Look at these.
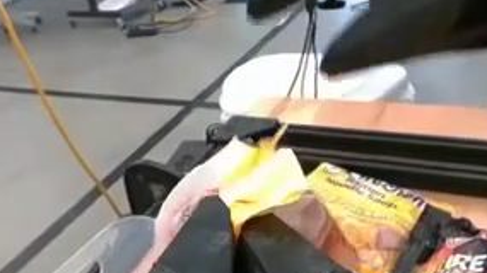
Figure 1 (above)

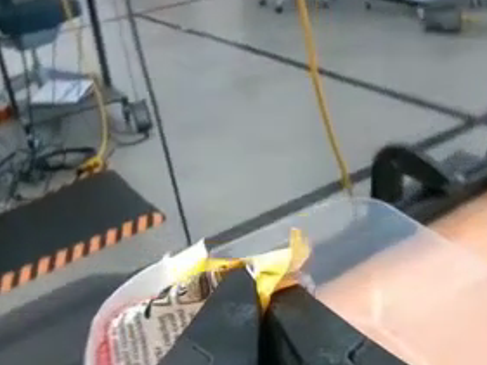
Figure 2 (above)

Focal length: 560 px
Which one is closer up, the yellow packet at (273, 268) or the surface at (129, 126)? The yellow packet at (273, 268)
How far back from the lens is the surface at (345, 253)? Approx. 0.36 m
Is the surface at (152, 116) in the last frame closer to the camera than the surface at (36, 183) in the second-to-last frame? No
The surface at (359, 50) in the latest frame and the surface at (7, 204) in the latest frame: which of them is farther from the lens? The surface at (359, 50) in the latest frame
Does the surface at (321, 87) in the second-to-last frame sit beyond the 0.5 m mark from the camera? Yes
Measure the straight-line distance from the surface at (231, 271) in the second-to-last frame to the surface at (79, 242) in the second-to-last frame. Approx. 1.92 m
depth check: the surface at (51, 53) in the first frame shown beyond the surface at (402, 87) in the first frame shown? Yes
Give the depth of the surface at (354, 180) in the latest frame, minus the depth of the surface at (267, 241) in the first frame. 2.03 m
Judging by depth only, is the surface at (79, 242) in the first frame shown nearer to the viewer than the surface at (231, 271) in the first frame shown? No
